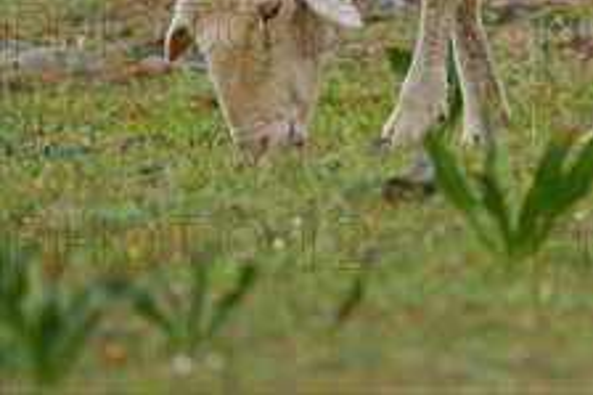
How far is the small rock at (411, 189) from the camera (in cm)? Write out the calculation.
Edge pixels: (381, 191), (434, 186)
Physical span ~ 13.8 cm
Span in pixels = sqrt((434 - 381)**2 + (191 - 186)**2) = 53 px
Focal length ~ 5530 px
Distance from the camera = focal length * physical span / span in pixels = 5530 * 13.8 / 53 = 1439.9 cm
